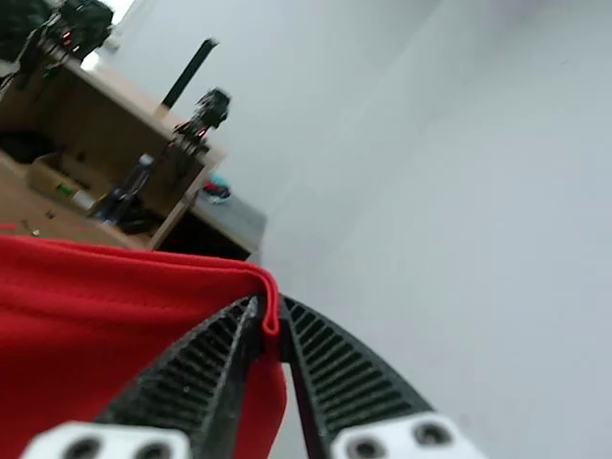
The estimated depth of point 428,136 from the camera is 124 centimeters.
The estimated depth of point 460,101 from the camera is 121 centimeters.
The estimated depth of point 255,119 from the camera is 180 centimeters.
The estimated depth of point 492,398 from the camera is 60 centimeters.
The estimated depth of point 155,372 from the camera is 9 centimeters.
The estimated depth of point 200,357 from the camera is 10 centimeters.
